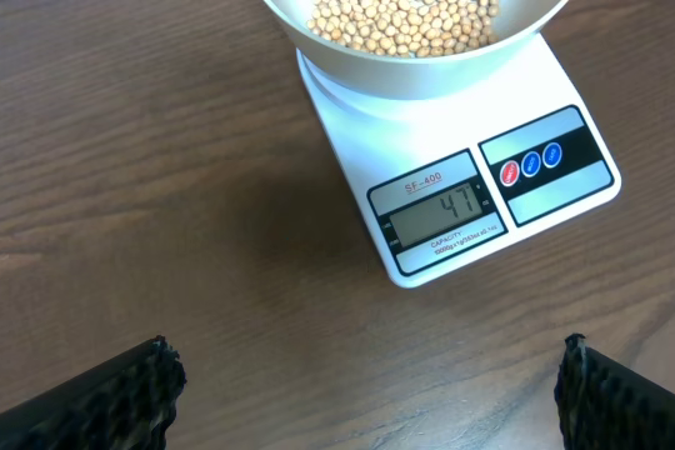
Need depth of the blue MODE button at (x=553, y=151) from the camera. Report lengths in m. Close to 0.242 m.
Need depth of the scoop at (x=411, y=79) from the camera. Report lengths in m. Close to 0.179 m.
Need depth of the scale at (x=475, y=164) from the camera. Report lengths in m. Close to 0.240 m.
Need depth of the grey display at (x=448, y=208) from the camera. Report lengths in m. Close to 0.236 m.
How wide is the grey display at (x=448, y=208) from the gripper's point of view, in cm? Maybe 2.0 cm.
